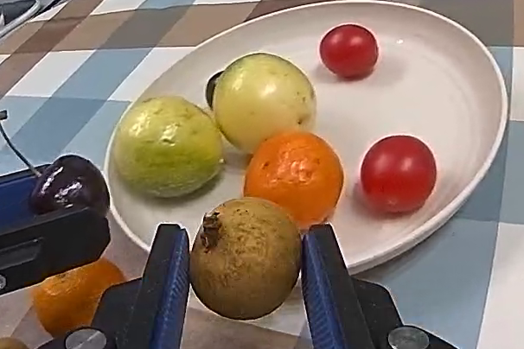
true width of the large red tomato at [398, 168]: 30 mm.
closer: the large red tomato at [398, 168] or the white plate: The large red tomato.
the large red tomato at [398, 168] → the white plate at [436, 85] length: 82 mm.
